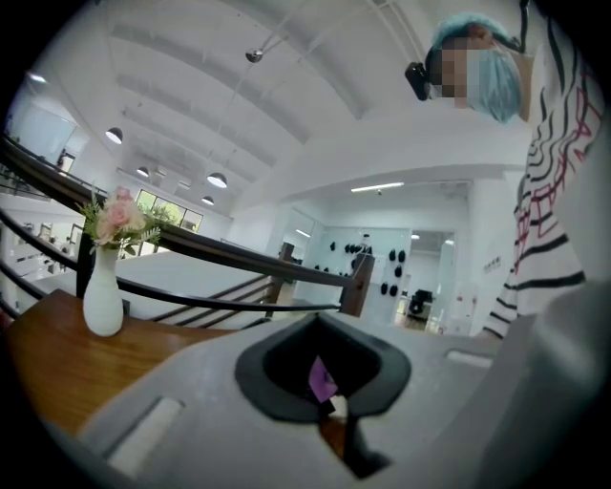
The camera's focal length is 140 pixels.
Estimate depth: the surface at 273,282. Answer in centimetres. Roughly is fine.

227 centimetres

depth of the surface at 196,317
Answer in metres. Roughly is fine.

1.44 metres

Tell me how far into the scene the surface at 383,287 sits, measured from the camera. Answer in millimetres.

2932 millimetres

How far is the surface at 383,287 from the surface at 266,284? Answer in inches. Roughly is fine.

96 inches

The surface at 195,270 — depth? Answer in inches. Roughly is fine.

60 inches

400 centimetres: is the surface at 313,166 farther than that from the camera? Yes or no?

no

